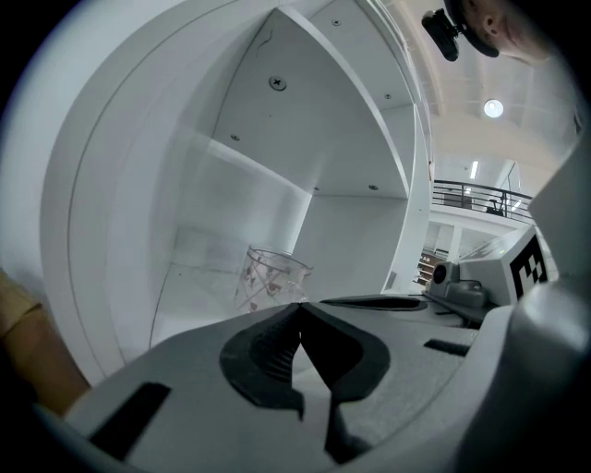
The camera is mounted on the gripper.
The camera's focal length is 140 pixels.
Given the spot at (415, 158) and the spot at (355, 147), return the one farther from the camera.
spot at (415, 158)
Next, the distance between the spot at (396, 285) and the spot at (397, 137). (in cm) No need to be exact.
81
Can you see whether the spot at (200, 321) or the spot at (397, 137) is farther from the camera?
spot at (397, 137)
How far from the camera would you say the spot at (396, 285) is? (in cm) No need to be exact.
71
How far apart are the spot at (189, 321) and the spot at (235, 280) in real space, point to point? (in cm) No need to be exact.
14
